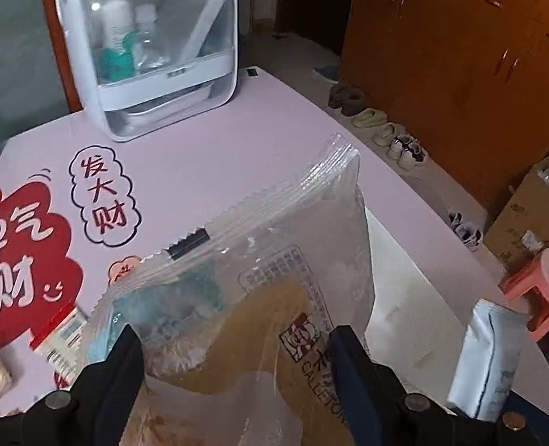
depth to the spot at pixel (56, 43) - 49 centimetres.
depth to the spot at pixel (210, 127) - 56 centimetres.
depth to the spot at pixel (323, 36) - 273 centimetres.
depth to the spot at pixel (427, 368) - 31 centimetres.
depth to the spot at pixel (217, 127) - 56 centimetres.
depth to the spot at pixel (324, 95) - 217 centimetres.
